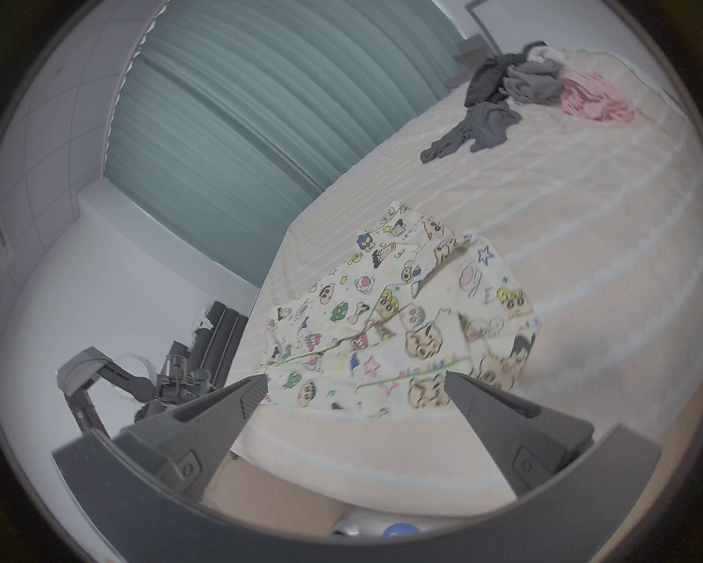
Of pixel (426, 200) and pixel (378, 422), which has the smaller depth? pixel (378, 422)
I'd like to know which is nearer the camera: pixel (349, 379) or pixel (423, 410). pixel (423, 410)
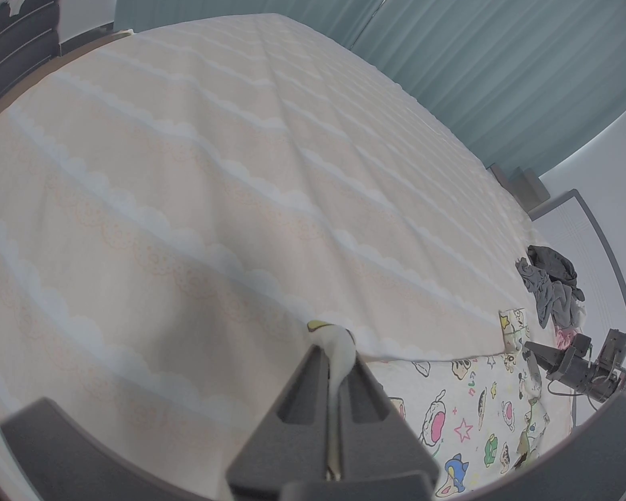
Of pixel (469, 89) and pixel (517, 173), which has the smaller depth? pixel (469, 89)
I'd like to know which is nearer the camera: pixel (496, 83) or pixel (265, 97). pixel (265, 97)
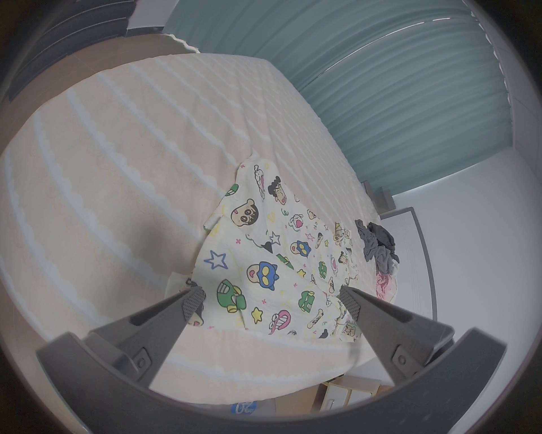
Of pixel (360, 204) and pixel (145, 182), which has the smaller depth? pixel (145, 182)
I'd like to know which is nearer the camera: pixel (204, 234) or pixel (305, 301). pixel (204, 234)
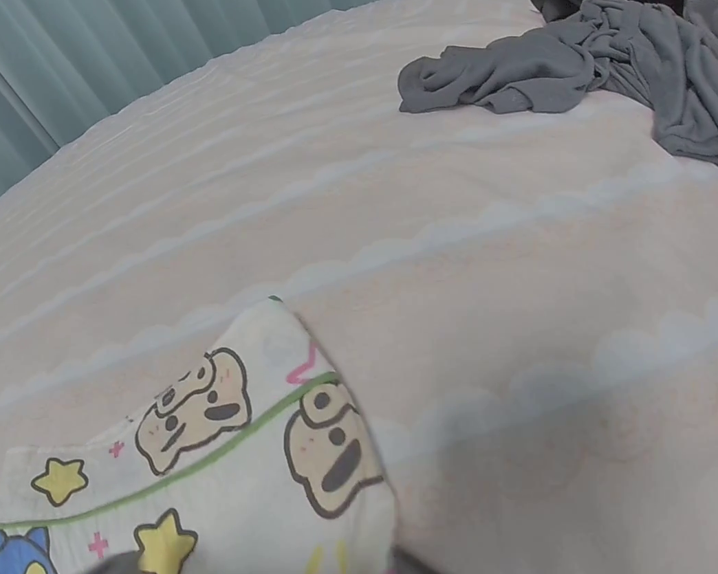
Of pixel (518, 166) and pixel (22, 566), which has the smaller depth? pixel (22, 566)
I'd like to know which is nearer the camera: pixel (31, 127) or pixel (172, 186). pixel (172, 186)
